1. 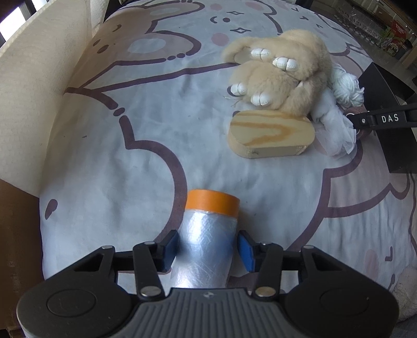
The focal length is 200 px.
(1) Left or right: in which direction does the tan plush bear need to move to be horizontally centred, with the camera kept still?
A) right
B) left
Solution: B)
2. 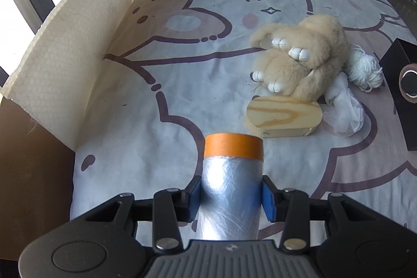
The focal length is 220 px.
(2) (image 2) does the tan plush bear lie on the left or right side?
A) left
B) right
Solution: B)
